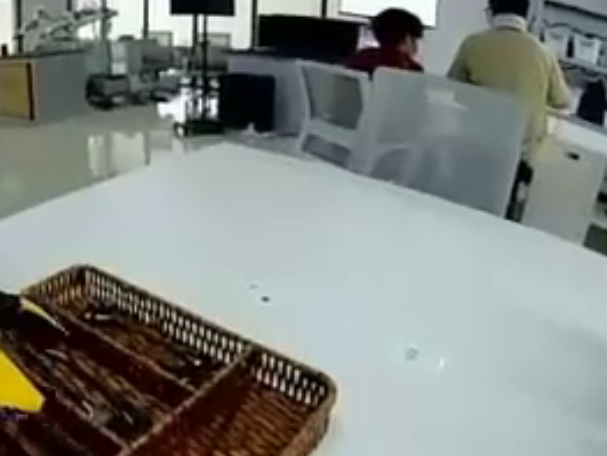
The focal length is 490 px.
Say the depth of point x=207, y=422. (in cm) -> roughly 41 centimetres
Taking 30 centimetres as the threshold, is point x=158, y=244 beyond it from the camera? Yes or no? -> yes
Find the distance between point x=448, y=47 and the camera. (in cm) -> roughly 484 centimetres
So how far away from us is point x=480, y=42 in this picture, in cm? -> roughly 194 centimetres
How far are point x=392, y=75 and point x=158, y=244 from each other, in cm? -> roughly 87 centimetres
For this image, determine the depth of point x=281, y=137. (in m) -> roughly 4.69 metres
